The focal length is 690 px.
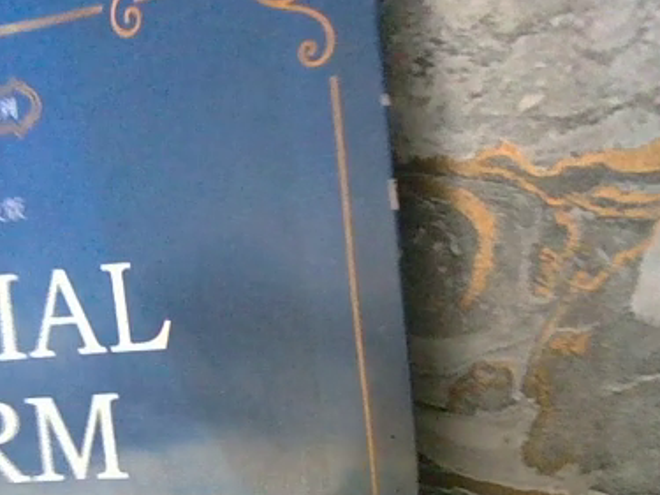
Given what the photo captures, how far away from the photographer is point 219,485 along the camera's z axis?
0.10 m

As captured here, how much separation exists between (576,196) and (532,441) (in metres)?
0.03

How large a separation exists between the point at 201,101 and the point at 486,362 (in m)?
0.05

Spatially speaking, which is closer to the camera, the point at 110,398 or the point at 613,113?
the point at 613,113

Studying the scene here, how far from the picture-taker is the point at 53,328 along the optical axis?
0.10 metres

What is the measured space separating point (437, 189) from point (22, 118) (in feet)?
0.20

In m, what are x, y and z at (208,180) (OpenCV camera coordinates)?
(-0.016, -0.009, 0.093)

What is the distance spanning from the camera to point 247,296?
9.2 centimetres

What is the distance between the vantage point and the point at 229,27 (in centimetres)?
9.1

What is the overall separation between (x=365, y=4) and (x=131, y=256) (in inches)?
1.81

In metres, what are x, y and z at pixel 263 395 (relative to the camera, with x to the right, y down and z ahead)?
(-0.009, 0.020, 0.092)

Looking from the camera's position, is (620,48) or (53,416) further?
(53,416)

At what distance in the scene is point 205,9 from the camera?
0.302ft

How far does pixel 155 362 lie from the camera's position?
97 mm

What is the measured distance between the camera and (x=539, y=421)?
8.4cm

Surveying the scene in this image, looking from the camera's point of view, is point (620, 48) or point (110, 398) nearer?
point (620, 48)

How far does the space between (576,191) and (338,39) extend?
0.111 feet

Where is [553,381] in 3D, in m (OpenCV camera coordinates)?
(0.028, 0.016, 0.082)

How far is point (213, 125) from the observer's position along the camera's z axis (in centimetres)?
9.2

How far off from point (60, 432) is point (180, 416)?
1.9 cm

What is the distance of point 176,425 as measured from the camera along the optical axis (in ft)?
0.32
